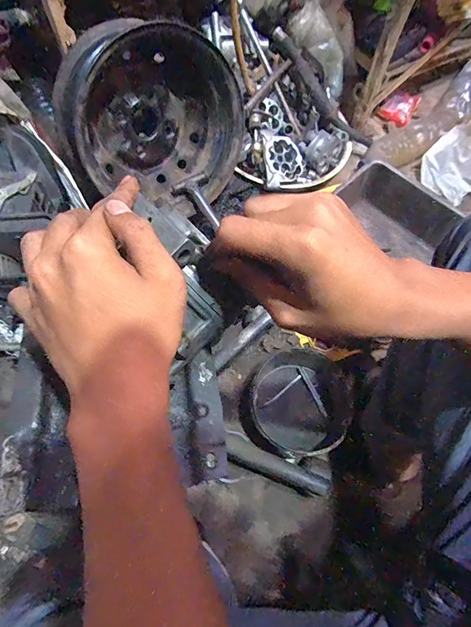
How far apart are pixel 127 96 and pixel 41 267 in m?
0.739

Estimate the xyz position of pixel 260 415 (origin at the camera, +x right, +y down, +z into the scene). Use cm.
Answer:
(5.0, 20.3, 73.9)

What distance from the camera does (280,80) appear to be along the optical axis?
0.967 meters

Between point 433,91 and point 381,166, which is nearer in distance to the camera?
point 381,166

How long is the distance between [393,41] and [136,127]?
0.614m

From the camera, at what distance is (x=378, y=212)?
35.53 inches

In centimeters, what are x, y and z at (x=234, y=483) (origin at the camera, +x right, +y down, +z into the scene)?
(-0.2, 31.4, 68.8)

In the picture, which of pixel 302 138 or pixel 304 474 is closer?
pixel 304 474

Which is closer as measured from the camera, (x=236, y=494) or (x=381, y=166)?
(x=236, y=494)

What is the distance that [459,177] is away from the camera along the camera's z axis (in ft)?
3.225

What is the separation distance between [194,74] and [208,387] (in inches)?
29.62

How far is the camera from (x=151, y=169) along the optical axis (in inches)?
34.89

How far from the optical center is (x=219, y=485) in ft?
2.256

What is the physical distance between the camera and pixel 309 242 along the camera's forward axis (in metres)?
0.194

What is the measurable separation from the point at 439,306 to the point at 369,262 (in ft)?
0.211

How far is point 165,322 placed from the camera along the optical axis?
21.5 centimetres

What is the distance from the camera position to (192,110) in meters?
0.864

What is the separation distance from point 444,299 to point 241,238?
142 mm

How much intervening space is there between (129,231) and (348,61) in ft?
3.426

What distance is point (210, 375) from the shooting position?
1.135 feet

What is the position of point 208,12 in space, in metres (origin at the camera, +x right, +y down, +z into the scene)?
(-0.061, -0.675, 0.835)

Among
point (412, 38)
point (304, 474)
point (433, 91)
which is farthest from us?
point (433, 91)

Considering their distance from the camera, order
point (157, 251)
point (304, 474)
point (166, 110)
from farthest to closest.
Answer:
point (166, 110)
point (304, 474)
point (157, 251)
